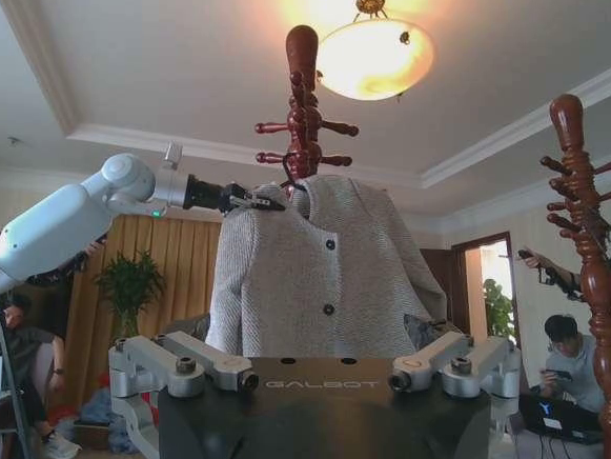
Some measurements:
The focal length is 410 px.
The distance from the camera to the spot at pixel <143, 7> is 216 cm.
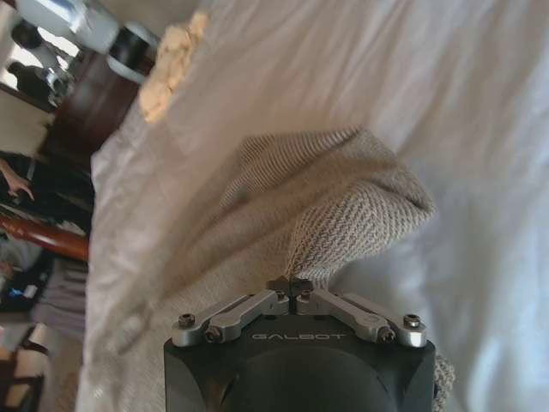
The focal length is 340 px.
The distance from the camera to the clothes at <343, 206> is 23 cm.
